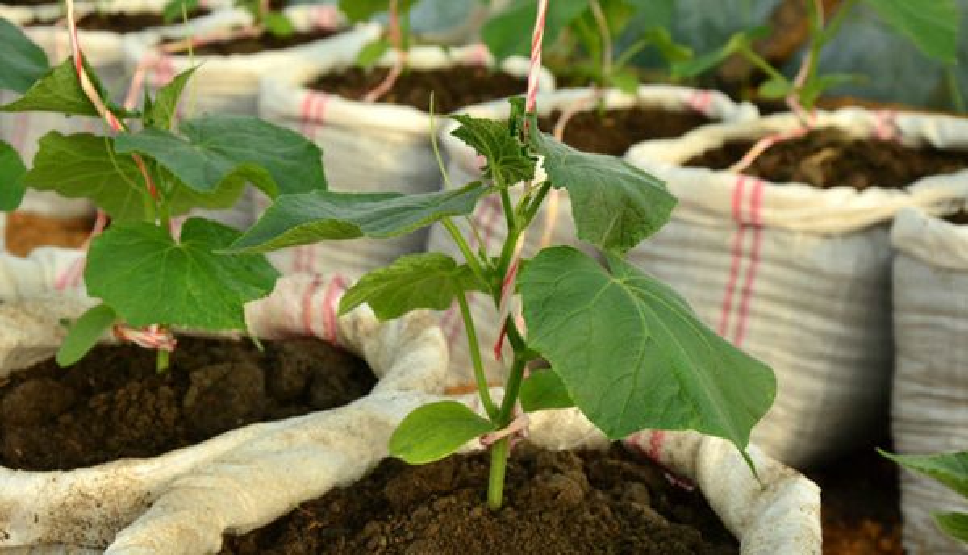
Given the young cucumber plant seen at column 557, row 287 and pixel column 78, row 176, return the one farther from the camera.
Pixel column 78, row 176 is further away.
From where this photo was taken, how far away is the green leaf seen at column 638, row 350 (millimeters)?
It's roughly 1056 millimeters from the lens.
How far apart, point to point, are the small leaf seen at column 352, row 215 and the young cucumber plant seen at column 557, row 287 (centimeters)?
Straight line: 11.8 centimeters.
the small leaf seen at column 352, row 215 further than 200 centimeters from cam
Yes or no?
no
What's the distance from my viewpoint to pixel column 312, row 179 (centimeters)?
I'd say 133.1 centimeters.
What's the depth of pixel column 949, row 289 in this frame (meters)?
It's roughly 1.623 meters from the lens.
